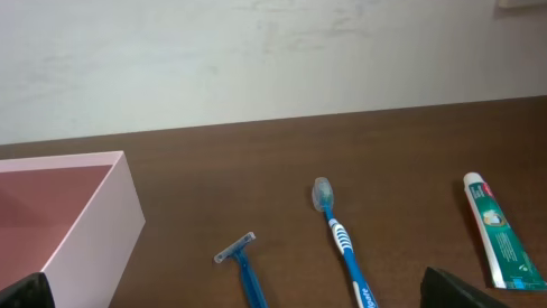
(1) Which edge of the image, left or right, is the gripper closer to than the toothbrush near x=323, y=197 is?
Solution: left
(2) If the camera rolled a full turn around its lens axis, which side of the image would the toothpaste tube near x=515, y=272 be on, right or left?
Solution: right
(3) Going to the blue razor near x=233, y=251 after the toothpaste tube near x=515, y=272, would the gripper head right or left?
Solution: left
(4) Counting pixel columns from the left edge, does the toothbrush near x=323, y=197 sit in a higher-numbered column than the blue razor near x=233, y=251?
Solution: yes
